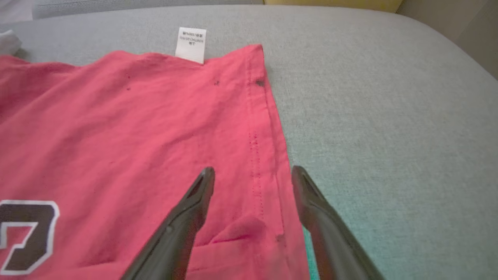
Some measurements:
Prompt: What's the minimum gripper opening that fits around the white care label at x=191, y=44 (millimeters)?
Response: 28 millimeters

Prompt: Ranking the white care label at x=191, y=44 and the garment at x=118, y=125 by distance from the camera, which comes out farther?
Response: The white care label

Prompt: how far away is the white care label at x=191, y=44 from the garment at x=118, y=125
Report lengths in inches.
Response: 4.2 inches

